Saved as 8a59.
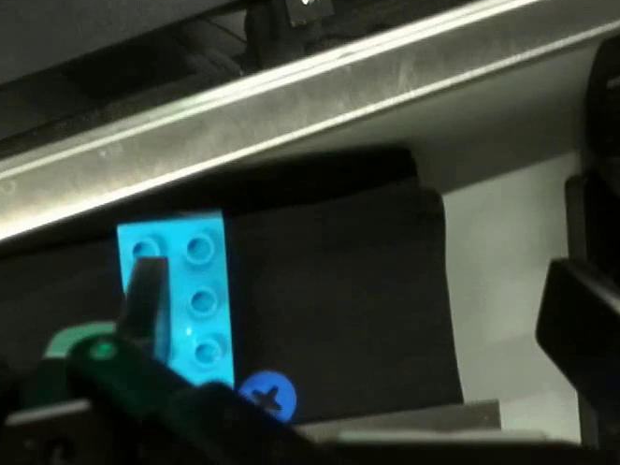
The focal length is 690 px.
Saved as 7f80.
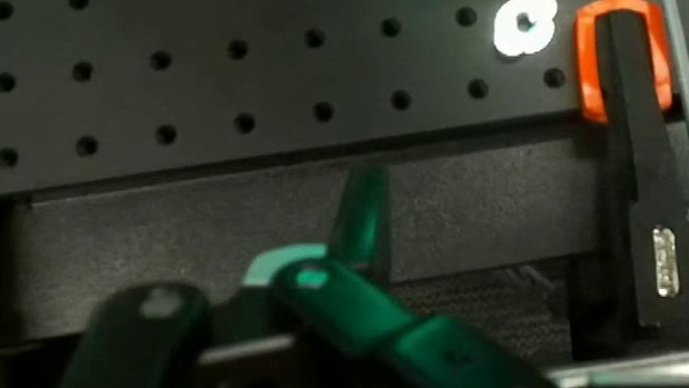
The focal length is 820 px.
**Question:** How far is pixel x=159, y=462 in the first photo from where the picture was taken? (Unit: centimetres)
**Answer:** 9.3 cm

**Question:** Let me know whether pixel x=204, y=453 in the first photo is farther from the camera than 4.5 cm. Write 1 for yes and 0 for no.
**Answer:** 1

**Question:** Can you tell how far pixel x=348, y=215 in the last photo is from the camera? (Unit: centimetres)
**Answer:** 13.8 cm

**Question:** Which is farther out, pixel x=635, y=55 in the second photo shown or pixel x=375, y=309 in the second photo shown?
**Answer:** pixel x=635, y=55 in the second photo shown

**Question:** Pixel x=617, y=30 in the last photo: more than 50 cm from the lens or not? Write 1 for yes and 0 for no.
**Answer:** 0

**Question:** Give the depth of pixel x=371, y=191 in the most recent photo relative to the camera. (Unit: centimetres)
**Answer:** 14.6 cm

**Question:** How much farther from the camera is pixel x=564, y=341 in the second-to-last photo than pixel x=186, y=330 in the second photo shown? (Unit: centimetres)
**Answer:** 5.1 cm

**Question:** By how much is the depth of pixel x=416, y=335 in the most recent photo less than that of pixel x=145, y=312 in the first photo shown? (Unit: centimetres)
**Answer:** 3.2 cm

